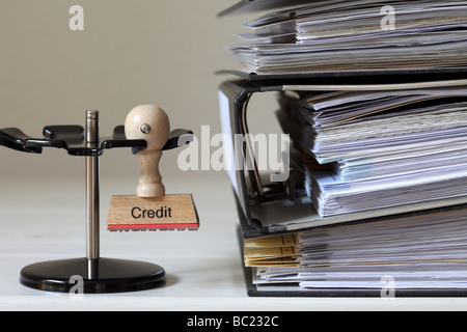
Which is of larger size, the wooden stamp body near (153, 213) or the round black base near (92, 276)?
round black base
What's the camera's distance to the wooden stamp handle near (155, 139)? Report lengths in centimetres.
67.2
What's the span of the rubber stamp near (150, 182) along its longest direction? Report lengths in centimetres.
7.3
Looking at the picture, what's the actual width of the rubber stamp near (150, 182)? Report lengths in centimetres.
4.6
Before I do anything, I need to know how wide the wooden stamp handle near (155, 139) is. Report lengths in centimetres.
2.2
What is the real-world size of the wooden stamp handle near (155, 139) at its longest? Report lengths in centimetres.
5.4
